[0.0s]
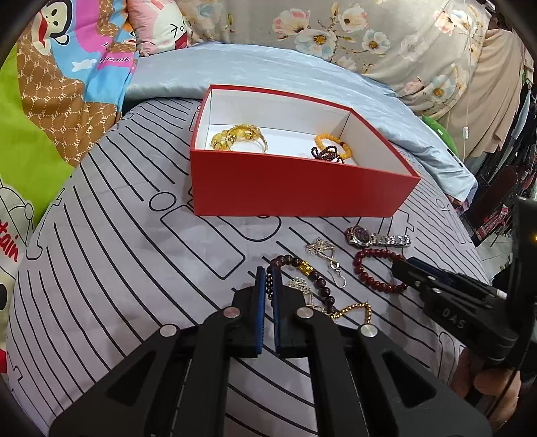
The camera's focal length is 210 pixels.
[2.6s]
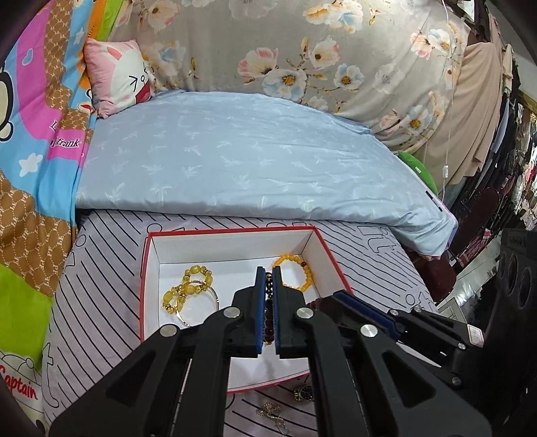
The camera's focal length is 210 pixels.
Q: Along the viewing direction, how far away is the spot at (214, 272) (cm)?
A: 27.3 centimeters
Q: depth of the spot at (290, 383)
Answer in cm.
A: 18.2 centimeters
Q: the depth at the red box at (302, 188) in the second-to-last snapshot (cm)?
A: 16.4 centimeters
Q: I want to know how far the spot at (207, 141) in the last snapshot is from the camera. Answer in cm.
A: 48.5 centimeters
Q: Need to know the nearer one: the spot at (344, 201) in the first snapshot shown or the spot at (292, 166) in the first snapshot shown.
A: the spot at (292, 166) in the first snapshot shown
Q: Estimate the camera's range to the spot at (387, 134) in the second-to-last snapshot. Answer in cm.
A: 40.2 centimeters
